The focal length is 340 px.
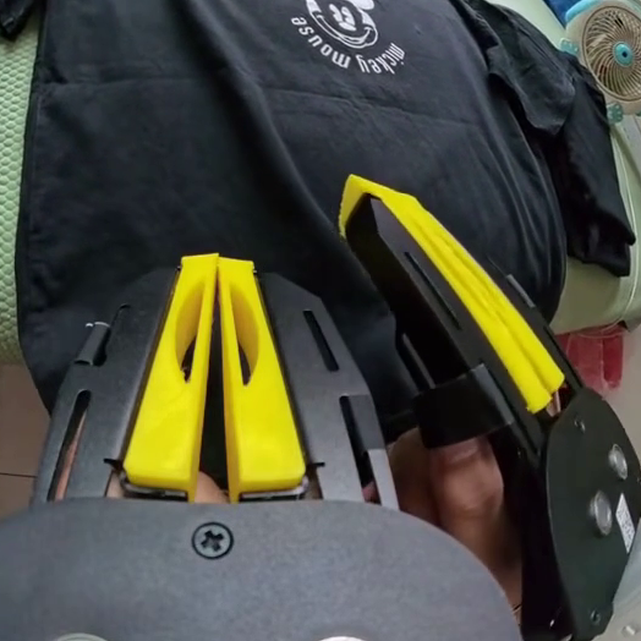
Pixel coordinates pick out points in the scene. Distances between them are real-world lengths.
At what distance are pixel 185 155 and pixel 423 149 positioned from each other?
20.6 cm

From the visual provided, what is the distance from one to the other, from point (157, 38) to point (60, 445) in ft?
0.902

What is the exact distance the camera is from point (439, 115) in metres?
0.300

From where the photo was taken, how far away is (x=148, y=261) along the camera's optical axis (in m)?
0.183

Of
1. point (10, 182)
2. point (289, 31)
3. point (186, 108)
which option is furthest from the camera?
point (289, 31)

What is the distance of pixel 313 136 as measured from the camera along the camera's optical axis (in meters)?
0.231

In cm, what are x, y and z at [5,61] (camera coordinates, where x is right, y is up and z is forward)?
(-21.3, 18.7, 12.4)

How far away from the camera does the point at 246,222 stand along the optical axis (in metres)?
0.207

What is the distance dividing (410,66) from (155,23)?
252 millimetres

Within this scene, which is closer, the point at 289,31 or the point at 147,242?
the point at 147,242

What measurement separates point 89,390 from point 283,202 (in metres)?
0.179

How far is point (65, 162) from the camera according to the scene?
0.156 metres

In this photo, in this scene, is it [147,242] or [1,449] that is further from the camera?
[1,449]

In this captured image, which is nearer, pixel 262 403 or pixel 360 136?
pixel 262 403

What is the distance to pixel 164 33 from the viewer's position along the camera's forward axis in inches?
7.10

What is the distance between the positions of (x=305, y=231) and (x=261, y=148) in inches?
2.51

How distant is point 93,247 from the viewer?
16.9cm

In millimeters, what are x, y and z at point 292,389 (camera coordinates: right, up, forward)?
(-6, -17, 82)

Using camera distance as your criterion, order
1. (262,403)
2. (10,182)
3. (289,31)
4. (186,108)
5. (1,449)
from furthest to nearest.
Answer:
(1,449)
(289,31)
(186,108)
(10,182)
(262,403)

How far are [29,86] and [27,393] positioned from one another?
562mm

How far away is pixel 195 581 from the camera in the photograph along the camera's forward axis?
0.144 feet

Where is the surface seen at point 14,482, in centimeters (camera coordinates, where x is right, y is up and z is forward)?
(-54.9, -34.3, 43.6)

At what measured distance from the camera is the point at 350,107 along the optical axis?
251mm
